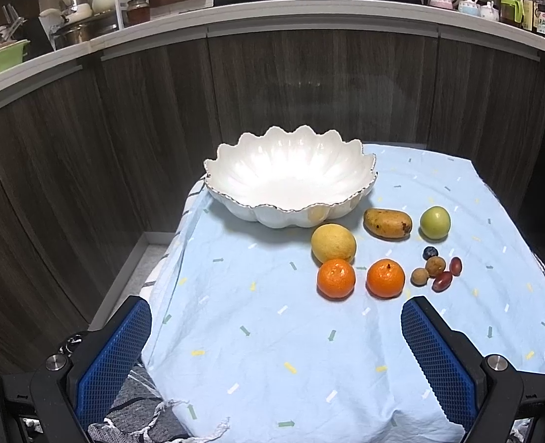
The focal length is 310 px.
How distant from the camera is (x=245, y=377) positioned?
27.5 centimetres

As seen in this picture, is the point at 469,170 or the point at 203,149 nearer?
the point at 469,170

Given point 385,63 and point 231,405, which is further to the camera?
point 385,63

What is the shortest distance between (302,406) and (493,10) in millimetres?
1218

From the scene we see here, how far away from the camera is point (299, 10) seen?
0.572m

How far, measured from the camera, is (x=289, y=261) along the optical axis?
1.322 feet

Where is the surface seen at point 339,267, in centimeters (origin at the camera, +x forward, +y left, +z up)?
(33.9, -7.6, -5.3)

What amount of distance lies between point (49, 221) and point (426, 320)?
31.86 inches

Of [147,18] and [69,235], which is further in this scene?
[147,18]

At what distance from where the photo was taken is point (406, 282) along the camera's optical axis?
0.353m

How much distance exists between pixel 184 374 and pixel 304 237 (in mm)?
249

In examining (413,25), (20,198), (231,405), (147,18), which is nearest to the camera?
(231,405)

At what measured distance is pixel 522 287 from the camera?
0.997 ft

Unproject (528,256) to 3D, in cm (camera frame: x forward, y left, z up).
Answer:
(33.6, -38.4, -5.6)

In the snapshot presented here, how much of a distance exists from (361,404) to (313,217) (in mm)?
238

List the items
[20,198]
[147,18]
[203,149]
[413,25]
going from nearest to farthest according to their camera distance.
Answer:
1. [20,198]
2. [413,25]
3. [203,149]
4. [147,18]

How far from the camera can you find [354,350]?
287mm

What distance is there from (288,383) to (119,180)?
2.976ft

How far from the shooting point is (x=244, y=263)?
0.404 meters

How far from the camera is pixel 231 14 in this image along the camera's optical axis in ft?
1.950

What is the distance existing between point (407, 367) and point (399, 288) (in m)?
0.096

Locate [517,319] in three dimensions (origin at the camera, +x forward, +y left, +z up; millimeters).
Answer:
(271, -301, -123)

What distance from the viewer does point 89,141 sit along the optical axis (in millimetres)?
757
